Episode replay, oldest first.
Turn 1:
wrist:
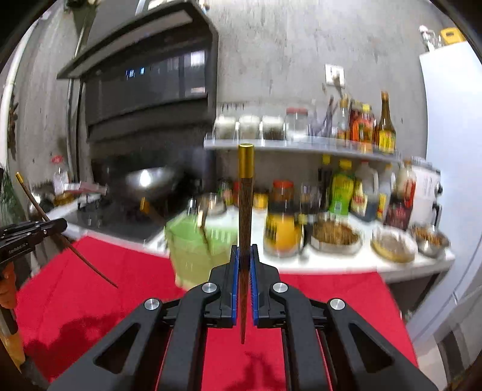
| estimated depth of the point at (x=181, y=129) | 784 mm |
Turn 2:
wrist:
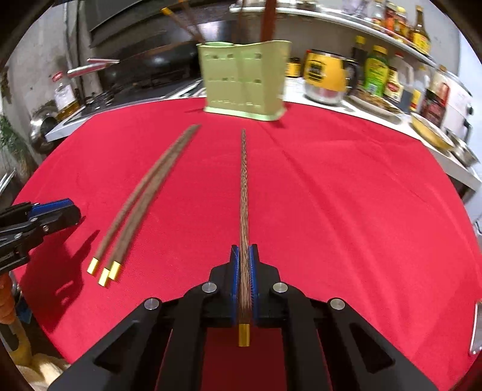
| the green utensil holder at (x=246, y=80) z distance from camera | 238 mm |
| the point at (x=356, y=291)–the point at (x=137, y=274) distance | 168 mm |
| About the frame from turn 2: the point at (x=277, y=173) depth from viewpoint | 192 mm |
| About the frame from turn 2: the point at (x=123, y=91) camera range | 607 mm |
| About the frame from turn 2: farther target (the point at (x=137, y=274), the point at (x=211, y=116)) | The point at (x=211, y=116) |
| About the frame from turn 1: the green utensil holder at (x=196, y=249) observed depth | 317 mm |
